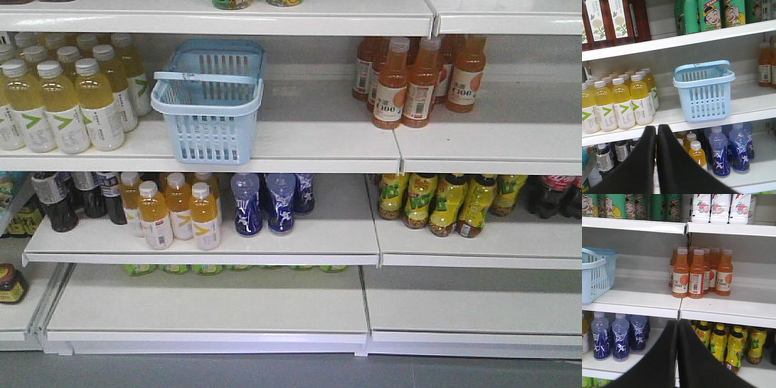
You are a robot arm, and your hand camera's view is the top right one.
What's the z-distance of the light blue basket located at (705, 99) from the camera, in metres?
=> It's 0.650 metres away.
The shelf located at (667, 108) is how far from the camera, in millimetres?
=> 866 millimetres, roughly.
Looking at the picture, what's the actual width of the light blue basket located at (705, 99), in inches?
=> Somewhere near 6.5 inches.
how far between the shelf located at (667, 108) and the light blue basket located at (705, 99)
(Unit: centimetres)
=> Estimated: 24.9 centimetres.
